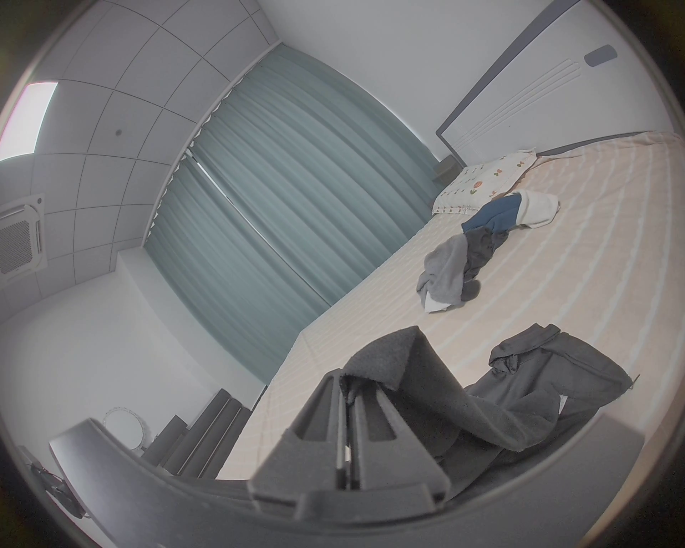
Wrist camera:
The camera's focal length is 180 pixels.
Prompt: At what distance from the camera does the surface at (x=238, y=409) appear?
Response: roughly 1.75 m

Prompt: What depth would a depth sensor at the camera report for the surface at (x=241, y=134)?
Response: roughly 1.45 m

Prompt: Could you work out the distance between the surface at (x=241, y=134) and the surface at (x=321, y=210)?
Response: roughly 1.20 m

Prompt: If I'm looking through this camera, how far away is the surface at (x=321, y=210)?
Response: roughly 1.60 m

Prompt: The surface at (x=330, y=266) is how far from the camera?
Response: roughly 1.73 m

